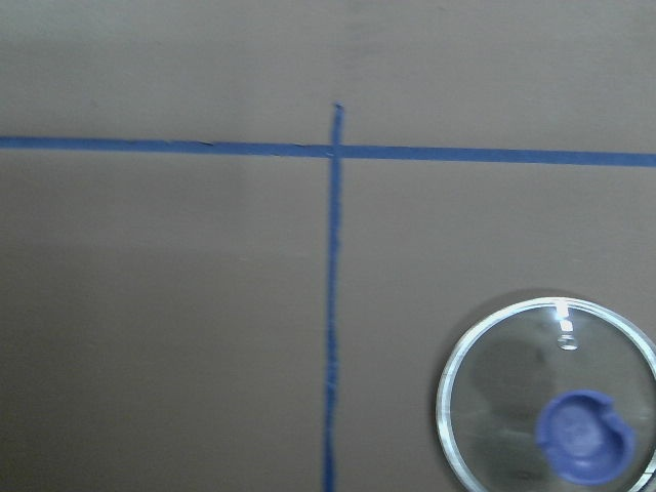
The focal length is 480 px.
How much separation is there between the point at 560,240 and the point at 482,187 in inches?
2.78

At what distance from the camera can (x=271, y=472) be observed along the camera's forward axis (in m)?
0.375

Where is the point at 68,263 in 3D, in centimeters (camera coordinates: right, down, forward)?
(-21.0, 1.2, 38.5)

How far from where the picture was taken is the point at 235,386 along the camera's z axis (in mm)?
377

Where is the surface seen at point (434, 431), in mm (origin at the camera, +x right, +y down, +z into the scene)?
(81, 140, 367)

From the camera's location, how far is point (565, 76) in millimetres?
359

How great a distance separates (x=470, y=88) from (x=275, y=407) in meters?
0.289

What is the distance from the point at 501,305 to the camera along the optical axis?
36.3cm

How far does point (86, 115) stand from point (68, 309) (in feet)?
0.515

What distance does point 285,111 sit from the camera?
0.372 metres

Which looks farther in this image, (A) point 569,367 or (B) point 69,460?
(B) point 69,460

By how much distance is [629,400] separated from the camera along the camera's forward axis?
35.7 cm

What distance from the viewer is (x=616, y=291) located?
358 millimetres

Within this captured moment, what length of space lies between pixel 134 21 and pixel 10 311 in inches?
10.07

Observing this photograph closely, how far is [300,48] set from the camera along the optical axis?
0.371 meters

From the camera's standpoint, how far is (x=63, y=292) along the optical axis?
0.385m

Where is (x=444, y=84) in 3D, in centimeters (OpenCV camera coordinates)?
(8.9, -12.6, 36.5)

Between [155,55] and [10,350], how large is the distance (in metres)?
0.267

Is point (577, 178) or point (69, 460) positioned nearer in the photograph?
point (577, 178)

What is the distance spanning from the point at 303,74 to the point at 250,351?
221mm
